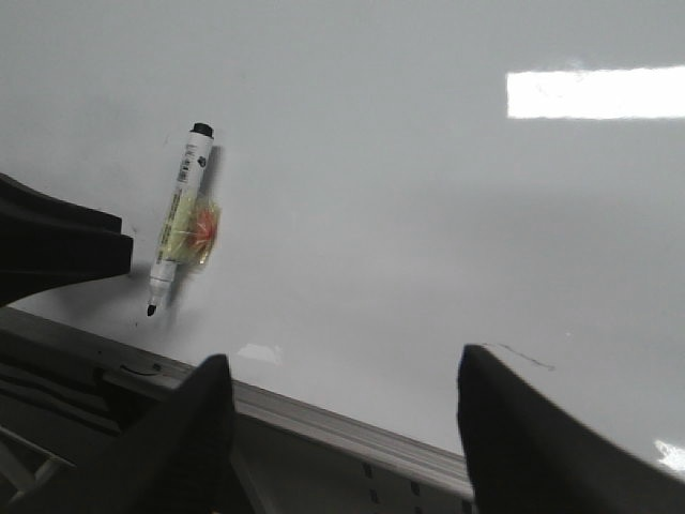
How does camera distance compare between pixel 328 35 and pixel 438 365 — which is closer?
pixel 438 365

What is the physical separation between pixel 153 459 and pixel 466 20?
30.2cm

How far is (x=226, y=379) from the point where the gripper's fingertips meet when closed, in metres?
0.028

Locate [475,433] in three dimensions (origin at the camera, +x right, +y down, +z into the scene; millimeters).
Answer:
(25, 37, 104)

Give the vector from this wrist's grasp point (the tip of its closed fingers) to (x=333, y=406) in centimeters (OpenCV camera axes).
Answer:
(-0.9, 6.2, 19.0)

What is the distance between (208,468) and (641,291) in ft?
0.763

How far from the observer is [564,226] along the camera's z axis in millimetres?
273

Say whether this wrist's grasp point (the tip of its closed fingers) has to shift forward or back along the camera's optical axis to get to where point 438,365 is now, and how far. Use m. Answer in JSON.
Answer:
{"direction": "forward", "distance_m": 0.170}

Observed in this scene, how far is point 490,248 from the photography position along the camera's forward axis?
0.937 ft

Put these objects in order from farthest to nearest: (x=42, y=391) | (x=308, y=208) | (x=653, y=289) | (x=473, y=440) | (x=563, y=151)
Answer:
(x=42, y=391) → (x=308, y=208) → (x=563, y=151) → (x=653, y=289) → (x=473, y=440)

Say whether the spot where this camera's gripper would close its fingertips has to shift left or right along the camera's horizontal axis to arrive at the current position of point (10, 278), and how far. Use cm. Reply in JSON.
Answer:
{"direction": "left", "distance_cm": 16.2}

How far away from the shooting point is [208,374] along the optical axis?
100 millimetres

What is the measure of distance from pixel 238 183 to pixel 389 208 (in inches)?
4.38

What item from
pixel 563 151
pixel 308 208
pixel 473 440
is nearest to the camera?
pixel 473 440

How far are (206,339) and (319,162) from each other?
0.457ft

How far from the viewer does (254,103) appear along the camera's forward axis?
36.1 cm

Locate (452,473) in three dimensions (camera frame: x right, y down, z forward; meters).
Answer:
(0.055, 0.119, 0.275)

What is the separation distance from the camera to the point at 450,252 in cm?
29.4

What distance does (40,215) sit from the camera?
26.5cm

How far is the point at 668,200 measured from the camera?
0.257 meters

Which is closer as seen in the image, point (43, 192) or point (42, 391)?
point (43, 192)

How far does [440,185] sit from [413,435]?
140 millimetres

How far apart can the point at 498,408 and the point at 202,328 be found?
0.947ft

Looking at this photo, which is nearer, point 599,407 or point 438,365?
point 599,407

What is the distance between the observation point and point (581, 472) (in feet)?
0.226

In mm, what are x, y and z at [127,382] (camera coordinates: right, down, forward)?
(-156, 97, 375)

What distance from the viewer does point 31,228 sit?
0.254 m
